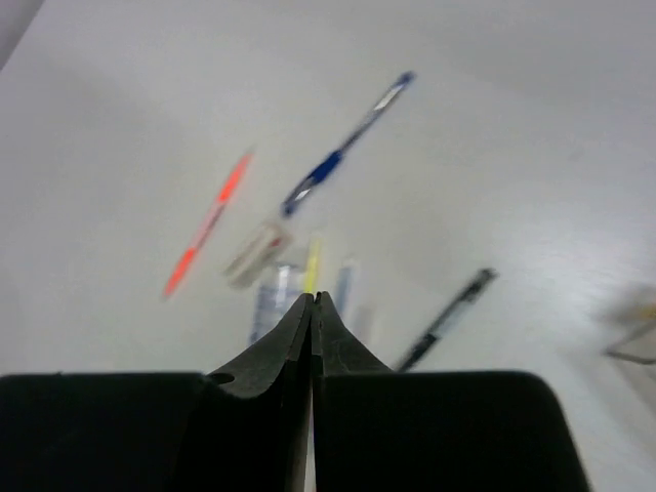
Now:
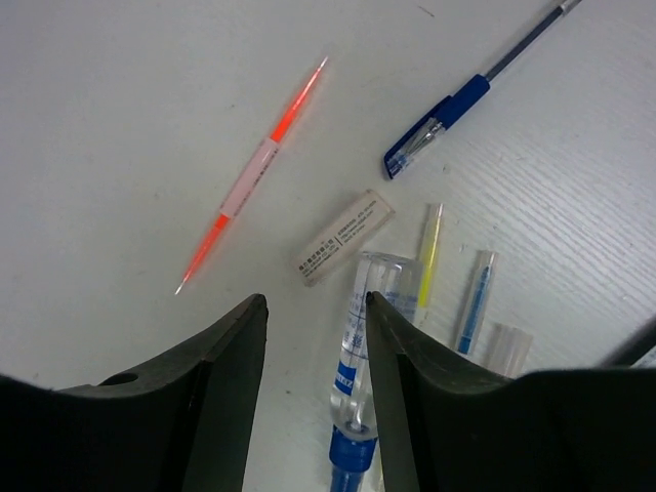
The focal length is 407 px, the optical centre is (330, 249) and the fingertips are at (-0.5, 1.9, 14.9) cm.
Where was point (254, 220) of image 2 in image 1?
[212, 251]
